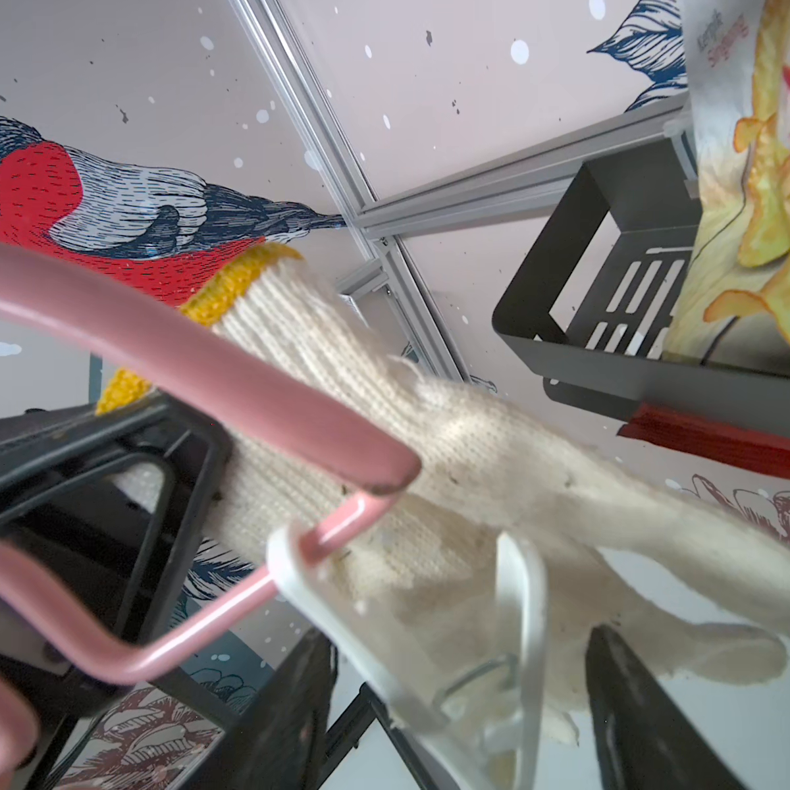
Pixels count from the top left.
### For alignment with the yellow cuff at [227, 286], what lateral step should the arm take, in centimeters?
4.7 cm left.

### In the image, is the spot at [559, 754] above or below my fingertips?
The spot at [559, 754] appears below the fingertips in the image.

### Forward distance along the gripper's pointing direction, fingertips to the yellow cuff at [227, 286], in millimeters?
About 26 mm along the axis.

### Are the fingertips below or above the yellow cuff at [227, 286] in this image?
In the image, the fingertips are below the yellow cuff at [227, 286].

